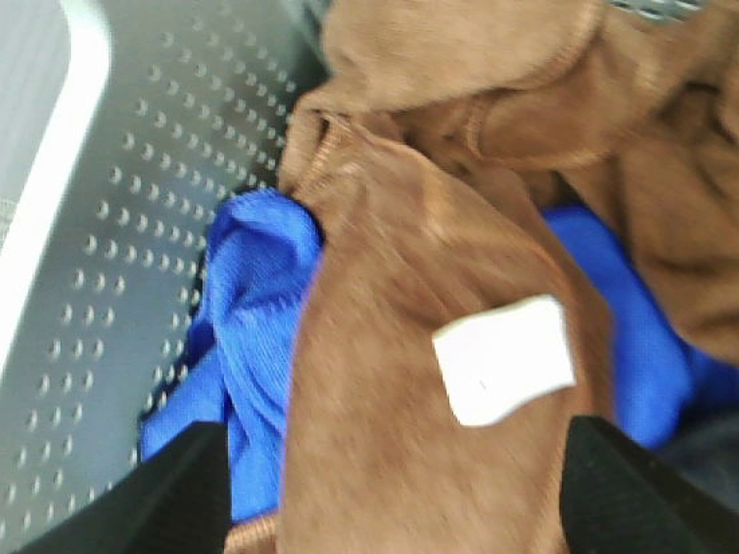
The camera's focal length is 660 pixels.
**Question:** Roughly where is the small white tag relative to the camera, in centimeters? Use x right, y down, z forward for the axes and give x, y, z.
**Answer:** (2.9, 1.7, 17.2)

